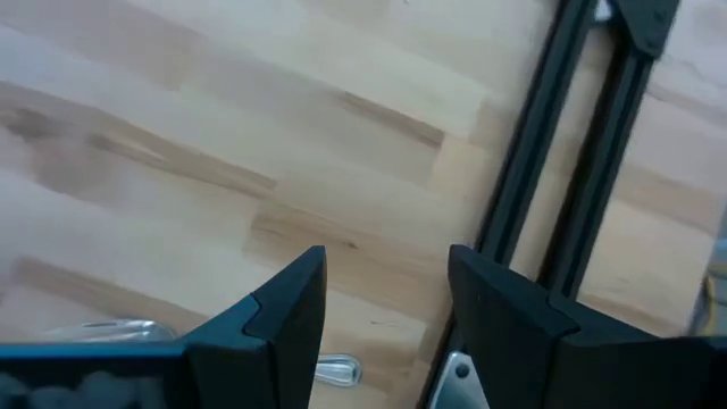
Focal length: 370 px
Q: What's the z-distance of the point at <260, 61> from the camera, in millimetres? Tell me briefly.
A: Estimated at 251 millimeters.
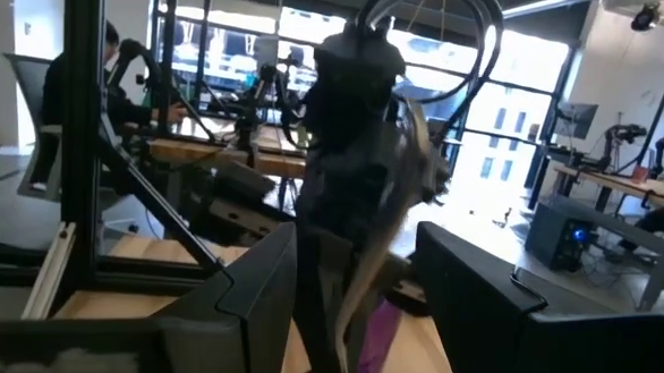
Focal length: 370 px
Q: What's the z-distance of the point at <467, 248> from the camera, in millimetres? Tell me briefly.
A: Estimated at 86 millimeters.
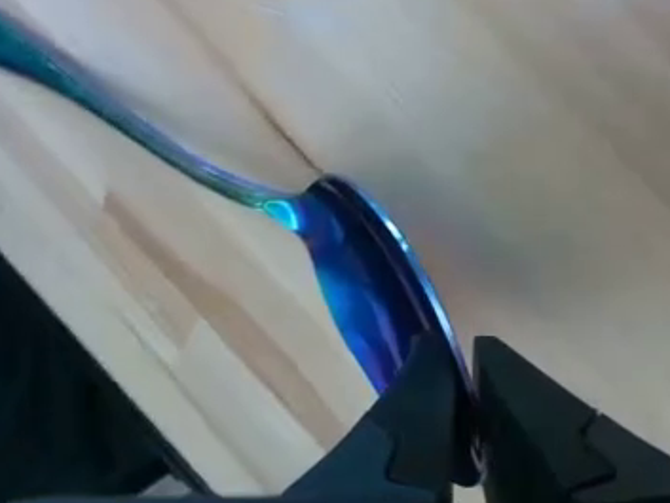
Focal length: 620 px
Q: What's the z-distance of the point at <372, 209> from the camera, in millimetres? Tell me briefly.
A: Estimated at 118 millimeters.
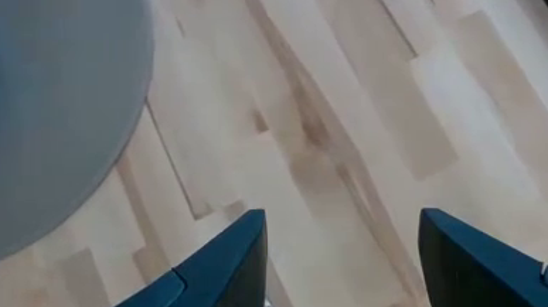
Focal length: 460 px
Q: What's the z-distance of the point at <77, 183> from the camera, in millimetres? Tell me briefly.
A: Estimated at 400 millimeters.
